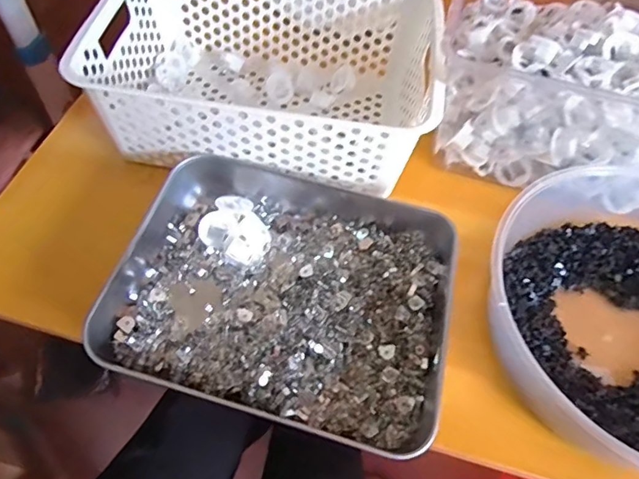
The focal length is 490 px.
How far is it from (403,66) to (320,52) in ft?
0.313

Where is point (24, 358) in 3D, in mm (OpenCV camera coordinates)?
(-482, 193, 800)

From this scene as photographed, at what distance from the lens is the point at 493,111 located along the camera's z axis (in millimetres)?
453

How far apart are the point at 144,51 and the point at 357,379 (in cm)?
40.0

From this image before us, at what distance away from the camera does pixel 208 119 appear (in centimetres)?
39.3

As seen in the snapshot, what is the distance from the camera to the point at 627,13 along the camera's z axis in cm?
48.9

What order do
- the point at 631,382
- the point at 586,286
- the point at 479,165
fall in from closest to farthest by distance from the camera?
the point at 631,382, the point at 586,286, the point at 479,165

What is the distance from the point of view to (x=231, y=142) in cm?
41.5

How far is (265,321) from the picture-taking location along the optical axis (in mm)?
395

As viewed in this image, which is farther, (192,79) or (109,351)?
(192,79)

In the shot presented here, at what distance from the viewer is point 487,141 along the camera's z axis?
0.458 metres

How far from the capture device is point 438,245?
1.397 feet

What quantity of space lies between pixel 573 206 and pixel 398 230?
0.190 metres

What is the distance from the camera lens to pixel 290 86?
0.536 m

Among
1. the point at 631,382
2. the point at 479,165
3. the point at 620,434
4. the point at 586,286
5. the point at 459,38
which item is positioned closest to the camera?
the point at 620,434

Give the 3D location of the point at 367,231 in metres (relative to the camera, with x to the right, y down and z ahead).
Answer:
(0.043, -0.007, 0.443)

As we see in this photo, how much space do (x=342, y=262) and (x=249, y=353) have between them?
11.1cm

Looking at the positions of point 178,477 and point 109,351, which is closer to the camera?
point 109,351

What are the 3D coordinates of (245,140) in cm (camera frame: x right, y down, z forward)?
(-6.3, -8.4, 41.1)

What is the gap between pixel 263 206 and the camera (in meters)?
0.458

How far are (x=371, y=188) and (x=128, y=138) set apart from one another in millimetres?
230

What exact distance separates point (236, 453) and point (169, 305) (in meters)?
0.243

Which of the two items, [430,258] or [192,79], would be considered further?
[192,79]
